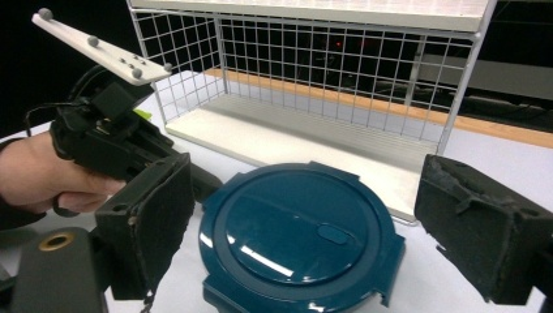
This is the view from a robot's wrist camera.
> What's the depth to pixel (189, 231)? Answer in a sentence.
I'd estimate 29.7cm.
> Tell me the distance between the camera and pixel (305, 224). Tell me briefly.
About 21.0cm.
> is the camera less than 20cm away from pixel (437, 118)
no
